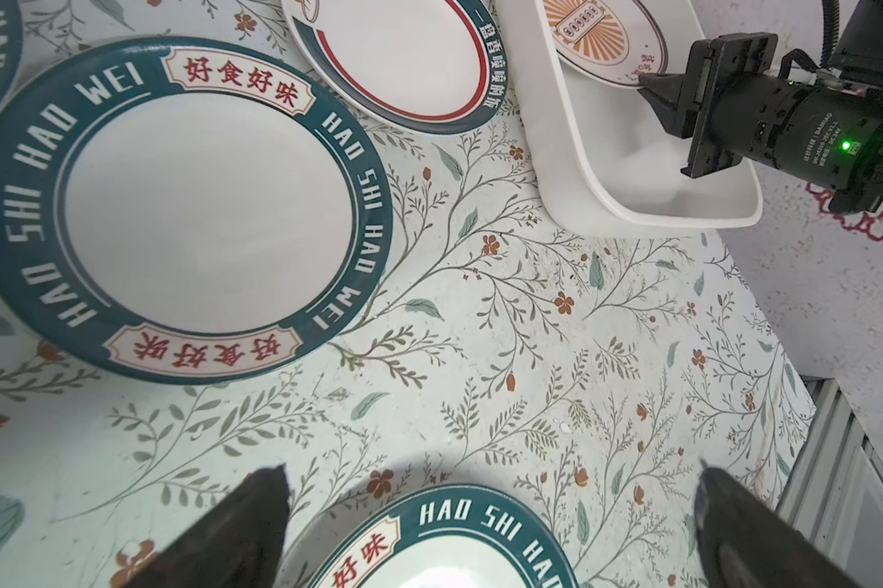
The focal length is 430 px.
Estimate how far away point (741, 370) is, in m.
0.441
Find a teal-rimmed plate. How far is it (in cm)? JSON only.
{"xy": [181, 214], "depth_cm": 22.4}
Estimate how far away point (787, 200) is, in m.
0.502
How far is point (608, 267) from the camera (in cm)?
38.8
